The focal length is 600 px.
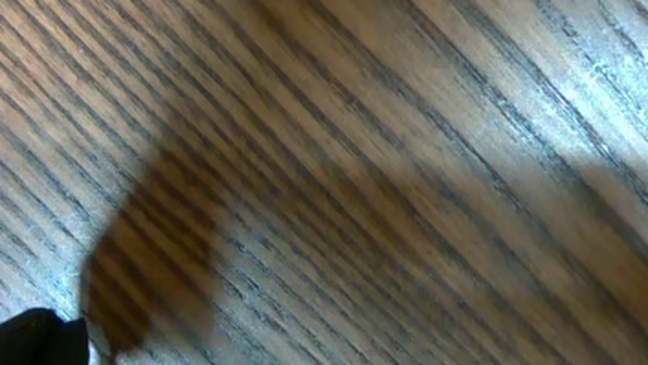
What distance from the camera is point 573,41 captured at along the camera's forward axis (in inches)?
3.26

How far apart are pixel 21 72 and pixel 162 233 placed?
3.3 centimetres

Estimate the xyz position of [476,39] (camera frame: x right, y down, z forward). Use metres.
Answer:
(0.022, -0.021, 0.084)

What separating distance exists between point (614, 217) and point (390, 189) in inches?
1.37

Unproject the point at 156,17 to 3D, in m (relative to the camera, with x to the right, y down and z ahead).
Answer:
(-0.025, -0.025, 0.088)

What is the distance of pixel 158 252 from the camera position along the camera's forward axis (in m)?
0.099

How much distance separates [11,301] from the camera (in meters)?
0.105

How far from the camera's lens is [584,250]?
0.092 metres

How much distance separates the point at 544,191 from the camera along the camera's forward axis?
90 mm

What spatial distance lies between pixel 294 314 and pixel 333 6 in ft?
0.163

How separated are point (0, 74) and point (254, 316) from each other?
0.055 m

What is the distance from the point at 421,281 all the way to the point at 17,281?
0.220 ft

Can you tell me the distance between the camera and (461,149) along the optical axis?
89mm

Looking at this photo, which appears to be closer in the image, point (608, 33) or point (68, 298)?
point (608, 33)

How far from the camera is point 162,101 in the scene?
9.2cm

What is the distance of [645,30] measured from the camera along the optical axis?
8.1 centimetres

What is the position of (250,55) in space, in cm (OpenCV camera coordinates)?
(-1.1, -1.9, 8.8)

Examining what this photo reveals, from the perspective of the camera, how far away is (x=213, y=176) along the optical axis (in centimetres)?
9.4
